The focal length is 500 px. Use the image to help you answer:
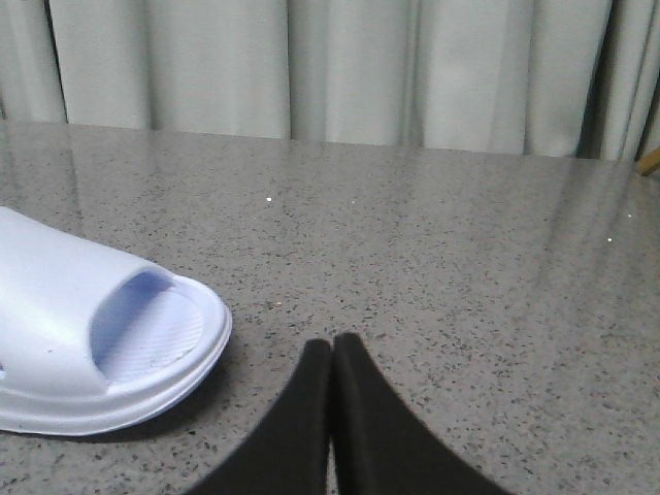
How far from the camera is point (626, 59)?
601 mm

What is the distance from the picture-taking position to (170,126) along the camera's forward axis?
0.621 metres

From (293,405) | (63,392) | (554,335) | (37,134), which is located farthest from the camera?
(37,134)

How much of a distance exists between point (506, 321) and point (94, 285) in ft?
0.699

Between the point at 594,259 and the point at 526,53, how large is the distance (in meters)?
0.322

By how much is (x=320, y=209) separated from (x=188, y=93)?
0.288 meters

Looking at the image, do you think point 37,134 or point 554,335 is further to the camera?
point 37,134

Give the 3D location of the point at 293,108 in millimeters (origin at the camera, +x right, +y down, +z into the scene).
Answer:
(-50, -157, 620)

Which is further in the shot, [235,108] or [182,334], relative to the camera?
[235,108]

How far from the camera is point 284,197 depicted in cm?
43.9

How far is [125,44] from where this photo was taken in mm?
573

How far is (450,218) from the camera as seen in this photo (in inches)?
16.60

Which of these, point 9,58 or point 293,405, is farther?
point 9,58

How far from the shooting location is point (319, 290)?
0.993 feet

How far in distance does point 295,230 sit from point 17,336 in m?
0.214

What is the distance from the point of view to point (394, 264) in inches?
13.38

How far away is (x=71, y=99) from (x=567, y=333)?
22.77 inches

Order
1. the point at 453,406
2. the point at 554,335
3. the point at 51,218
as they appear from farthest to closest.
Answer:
the point at 51,218, the point at 554,335, the point at 453,406

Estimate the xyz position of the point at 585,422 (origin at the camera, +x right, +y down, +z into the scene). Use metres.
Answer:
(0.109, 0.080, 0.220)

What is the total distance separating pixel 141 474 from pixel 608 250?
13.83 inches

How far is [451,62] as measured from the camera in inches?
23.49

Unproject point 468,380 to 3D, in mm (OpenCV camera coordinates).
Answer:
(64, 68, 240)

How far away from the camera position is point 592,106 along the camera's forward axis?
640 mm
